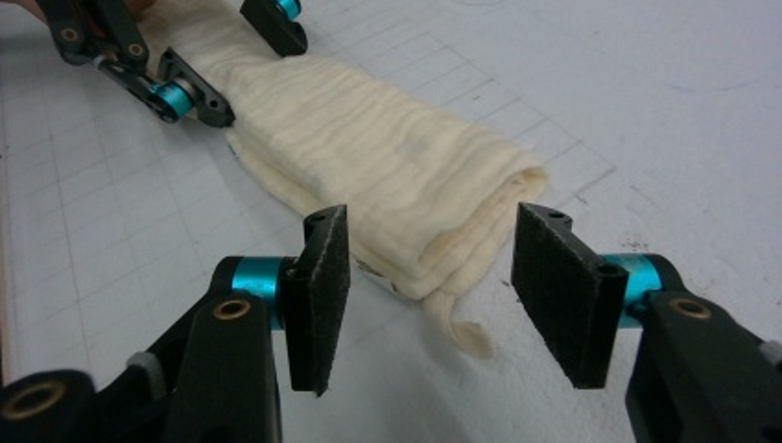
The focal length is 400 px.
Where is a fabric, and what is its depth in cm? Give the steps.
Pixel: (338, 141)
Endpoints: (297, 209), (395, 87)
Size in the image = sqrt((395 - 297)^2 + (209 - 87)^2) = 156 px
Real size ≈ 7.1 cm
Distance from the camera = focal length * real size / size in the image = 400 * 7.1 / 156 = 18.2 cm
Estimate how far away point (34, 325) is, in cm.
15.5
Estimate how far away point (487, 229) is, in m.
0.146
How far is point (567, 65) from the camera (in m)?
0.211
